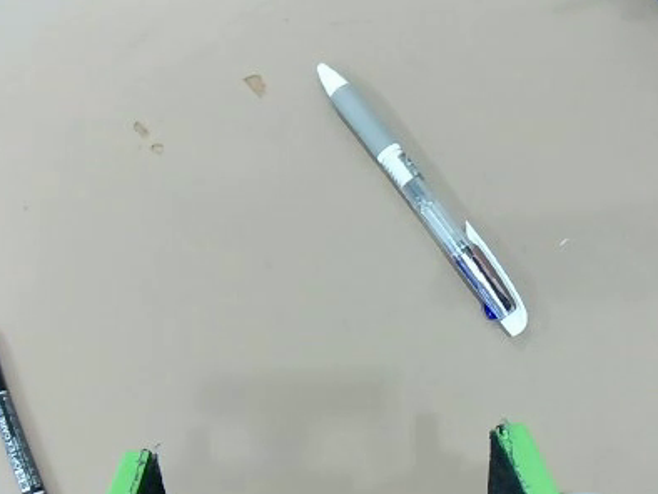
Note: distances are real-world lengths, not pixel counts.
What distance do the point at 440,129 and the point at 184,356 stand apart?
0.148m

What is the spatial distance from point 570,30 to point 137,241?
0.224 m

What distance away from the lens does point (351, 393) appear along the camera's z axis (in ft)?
0.797

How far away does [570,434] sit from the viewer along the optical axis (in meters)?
0.229

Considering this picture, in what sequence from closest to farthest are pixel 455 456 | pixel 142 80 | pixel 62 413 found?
pixel 455 456, pixel 62 413, pixel 142 80

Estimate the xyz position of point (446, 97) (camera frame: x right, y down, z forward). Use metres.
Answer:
(0.052, -0.066, 0.260)

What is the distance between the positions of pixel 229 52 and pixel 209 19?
0.023m

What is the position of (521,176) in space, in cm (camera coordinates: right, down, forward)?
(8.3, -3.1, 25.0)

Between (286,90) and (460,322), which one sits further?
(286,90)

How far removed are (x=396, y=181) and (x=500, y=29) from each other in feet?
0.302

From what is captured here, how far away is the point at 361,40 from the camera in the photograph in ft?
0.885

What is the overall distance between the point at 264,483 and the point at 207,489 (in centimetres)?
2.6

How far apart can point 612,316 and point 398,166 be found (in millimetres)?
110

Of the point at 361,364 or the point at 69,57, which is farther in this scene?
the point at 69,57

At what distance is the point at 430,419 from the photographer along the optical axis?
0.779ft

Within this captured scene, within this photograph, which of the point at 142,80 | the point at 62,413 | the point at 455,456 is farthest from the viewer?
the point at 142,80

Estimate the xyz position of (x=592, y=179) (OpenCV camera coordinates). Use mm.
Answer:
(115, -31, 247)

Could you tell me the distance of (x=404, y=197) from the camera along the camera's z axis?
25.0 centimetres

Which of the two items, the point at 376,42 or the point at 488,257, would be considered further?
the point at 376,42

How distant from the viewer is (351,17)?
27.2cm

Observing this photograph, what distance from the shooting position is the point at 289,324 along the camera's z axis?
0.251 meters

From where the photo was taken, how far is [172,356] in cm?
25.4

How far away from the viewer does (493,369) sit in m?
0.238
